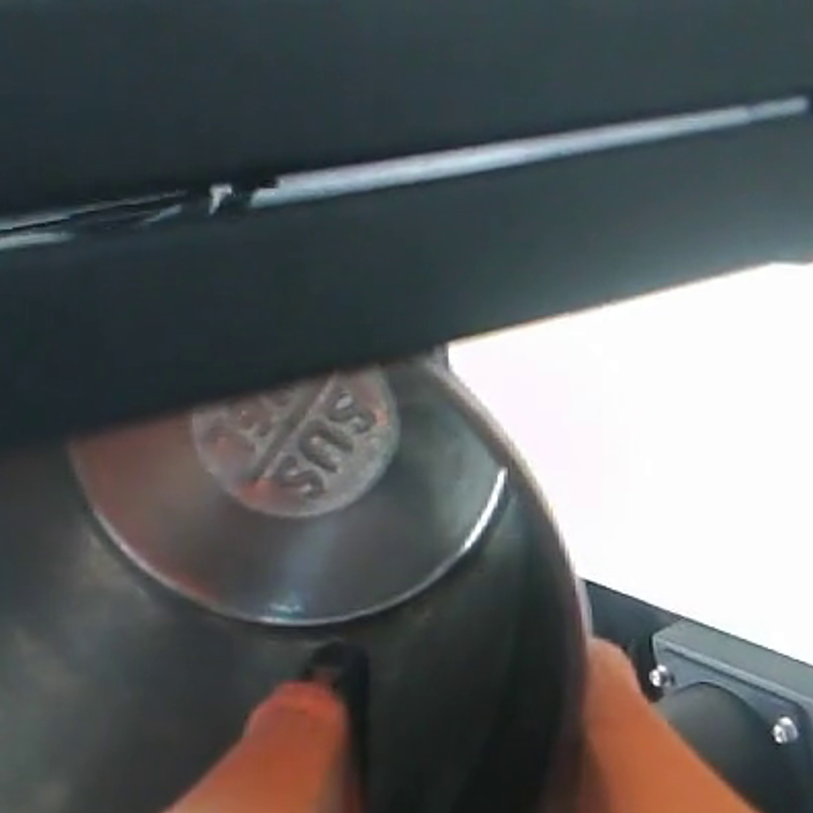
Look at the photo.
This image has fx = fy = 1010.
Depth to the rack bar @ [431, 203], please. Use metres.
=> 0.068 m.
Is the mug @ [295, 523] leftward or rightward of the gripper?
=> Left.
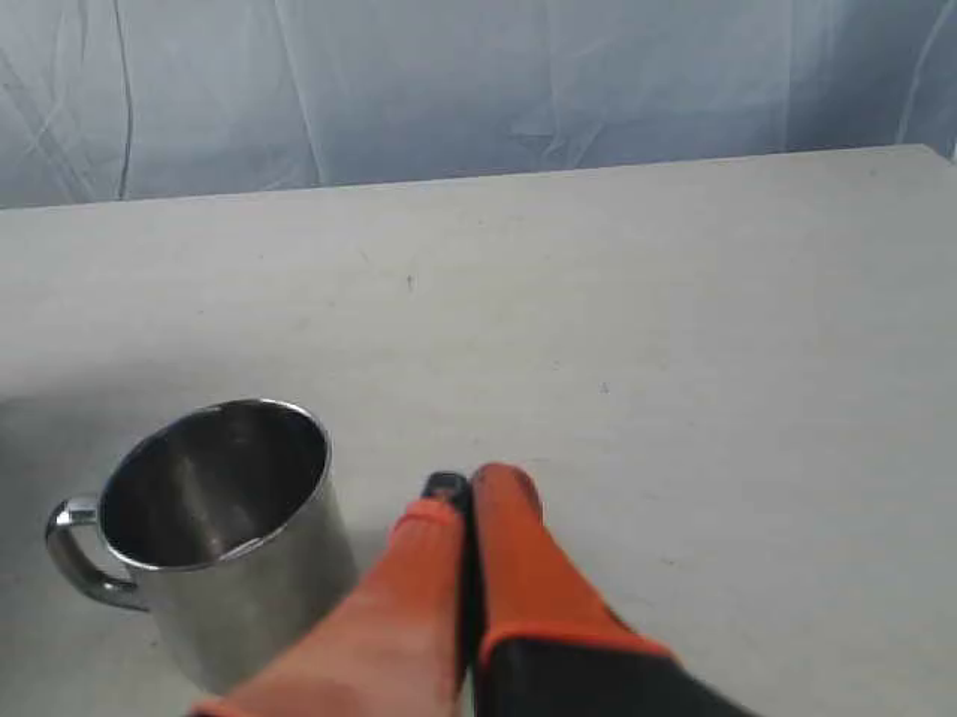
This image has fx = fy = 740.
Depth to the steel mug @ [225, 525], please. Use metres.
=> 0.319 m.
Is the steel mug @ [225, 525] leftward or rightward of the gripper?
=> Left.
